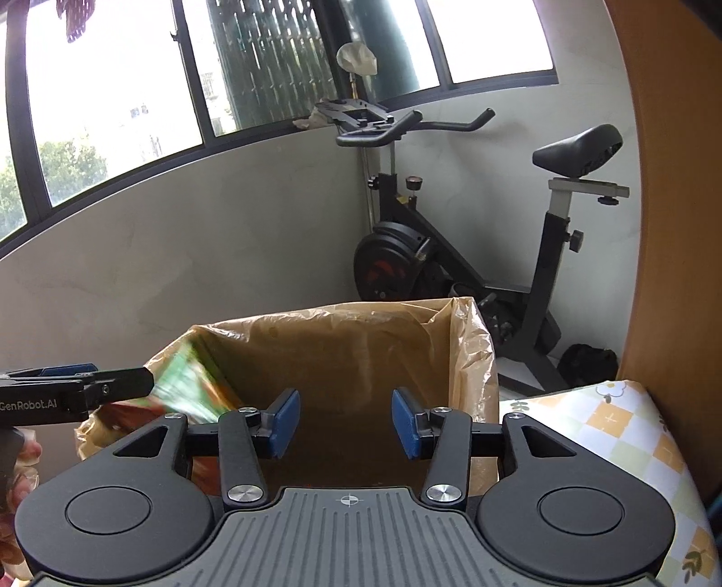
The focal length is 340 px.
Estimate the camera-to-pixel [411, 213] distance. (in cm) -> 102.9 cm
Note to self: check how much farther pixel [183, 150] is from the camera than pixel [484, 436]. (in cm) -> 99.5 cm
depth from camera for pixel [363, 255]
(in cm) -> 131.1 cm
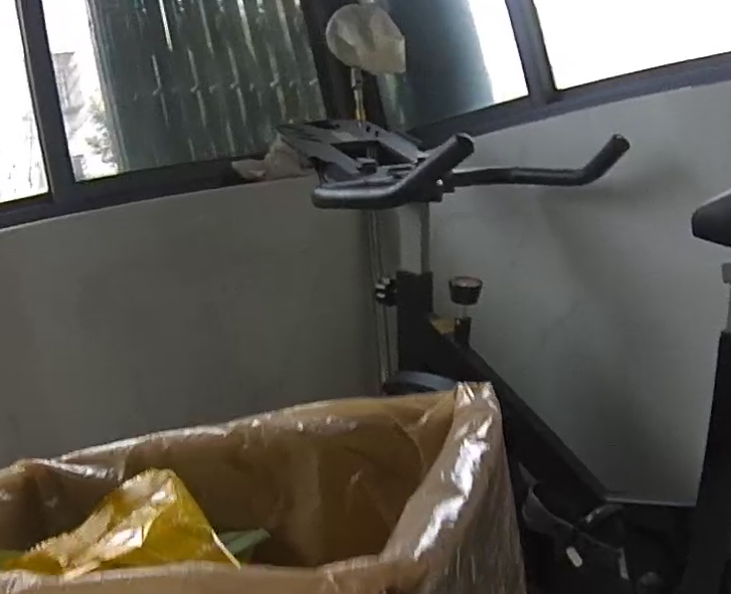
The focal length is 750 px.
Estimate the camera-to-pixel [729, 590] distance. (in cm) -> 89.1 cm
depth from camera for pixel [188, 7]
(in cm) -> 174.5 cm
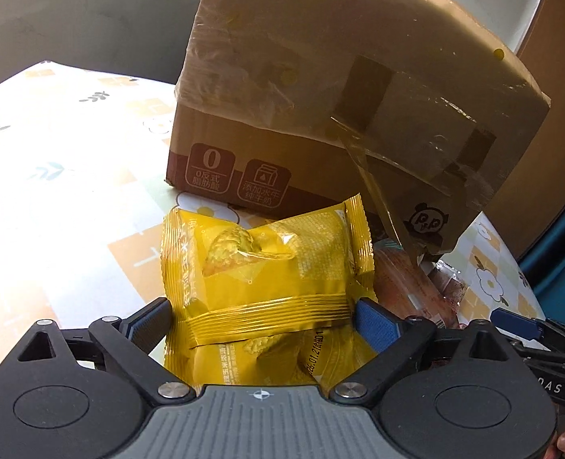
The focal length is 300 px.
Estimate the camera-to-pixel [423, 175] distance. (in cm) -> 22.6 cm
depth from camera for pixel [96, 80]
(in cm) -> 35.3 cm
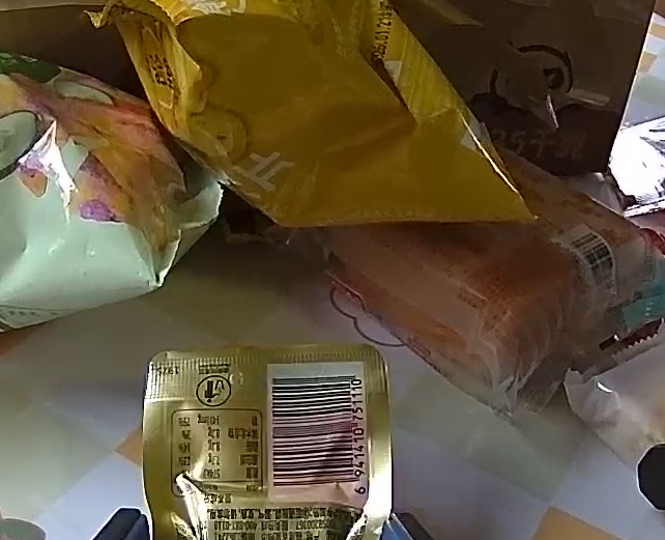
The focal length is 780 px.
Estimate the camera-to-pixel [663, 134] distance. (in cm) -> 37.5 cm
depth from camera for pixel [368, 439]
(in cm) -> 16.3 cm
